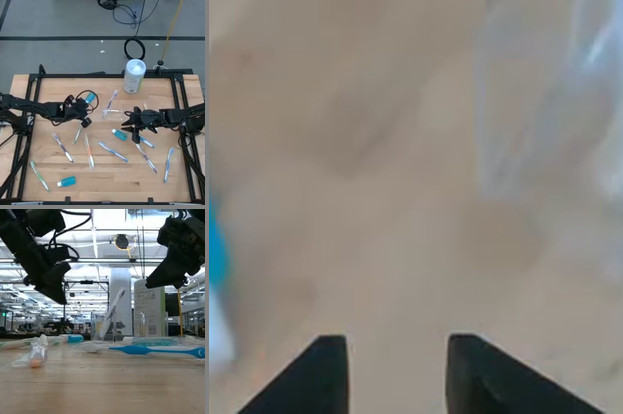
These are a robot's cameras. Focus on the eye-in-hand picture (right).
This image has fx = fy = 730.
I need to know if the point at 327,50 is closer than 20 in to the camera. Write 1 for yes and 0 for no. 1
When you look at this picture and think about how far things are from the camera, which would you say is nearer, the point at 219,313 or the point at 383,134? the point at 219,313
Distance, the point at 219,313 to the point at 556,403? about 5.6 in
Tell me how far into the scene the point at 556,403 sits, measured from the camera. about 3.2 in
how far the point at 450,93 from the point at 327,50 about 1.9 in
